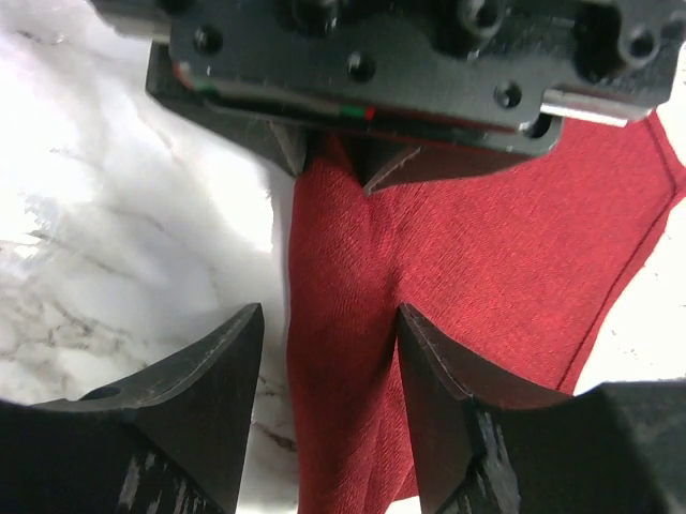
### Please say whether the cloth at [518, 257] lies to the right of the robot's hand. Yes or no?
yes

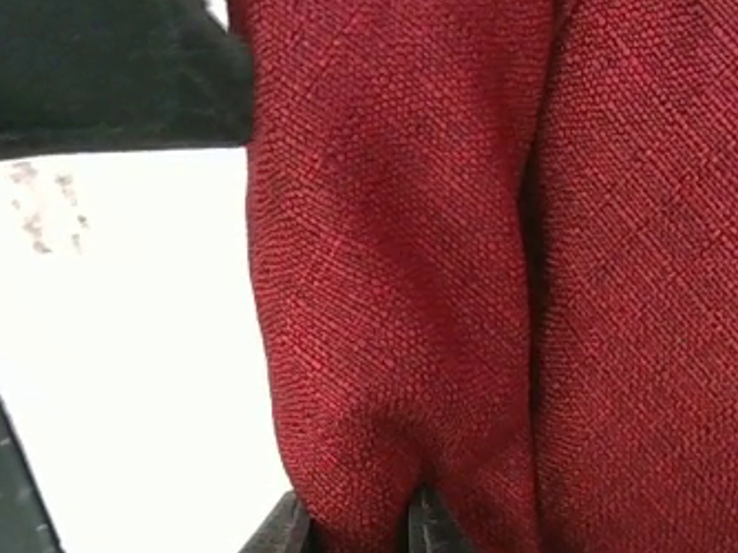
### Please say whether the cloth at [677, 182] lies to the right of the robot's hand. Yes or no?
yes

